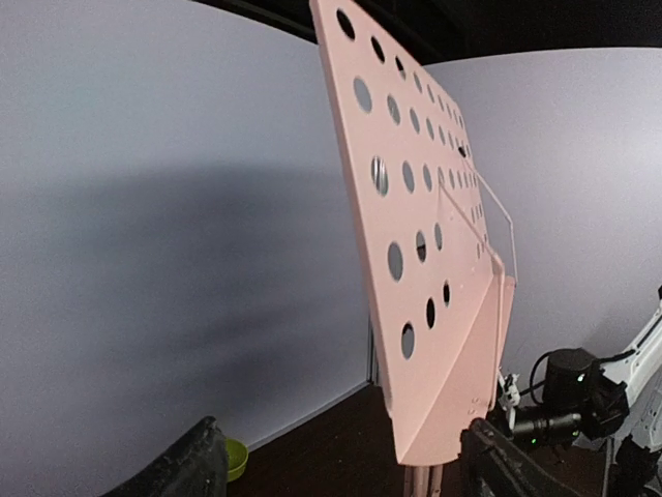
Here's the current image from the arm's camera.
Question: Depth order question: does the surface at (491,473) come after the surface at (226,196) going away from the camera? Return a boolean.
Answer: False

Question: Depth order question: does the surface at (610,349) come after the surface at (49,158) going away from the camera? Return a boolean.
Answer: True

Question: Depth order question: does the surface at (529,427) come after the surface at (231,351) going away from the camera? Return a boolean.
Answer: False

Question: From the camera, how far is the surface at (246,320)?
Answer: 27.7 inches.

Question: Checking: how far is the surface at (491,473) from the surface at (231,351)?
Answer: 26.4 inches.

